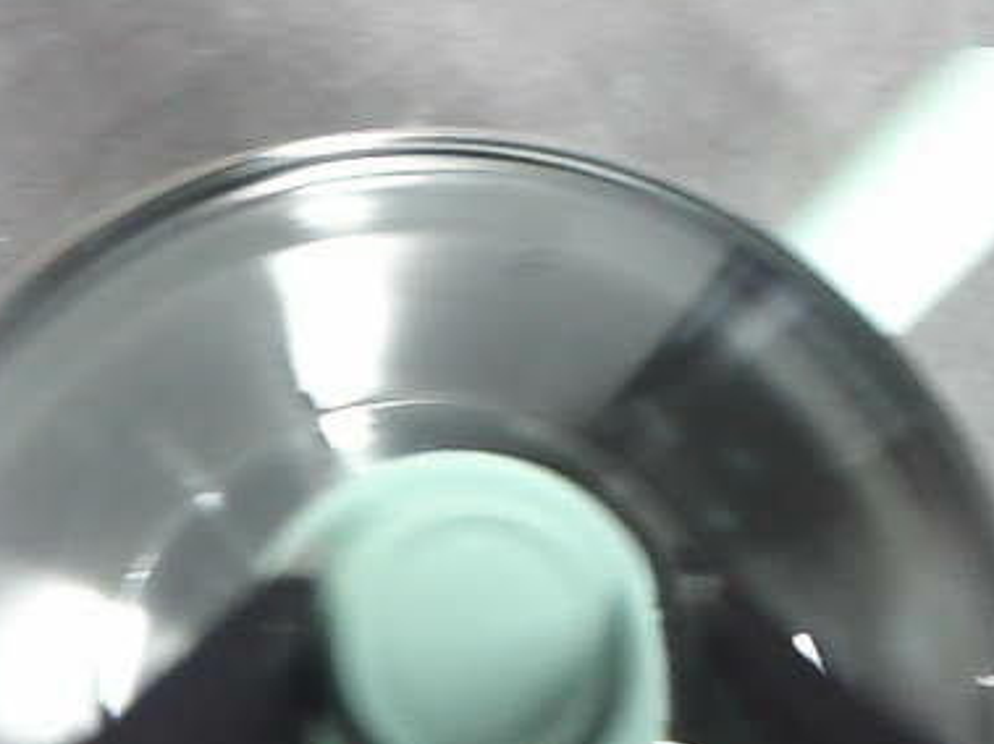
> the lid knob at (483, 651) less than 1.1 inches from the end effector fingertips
yes
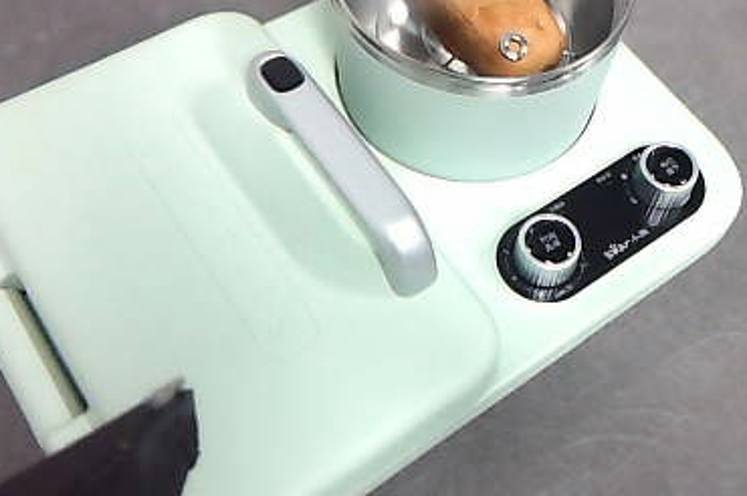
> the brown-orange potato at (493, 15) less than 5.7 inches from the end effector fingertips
no
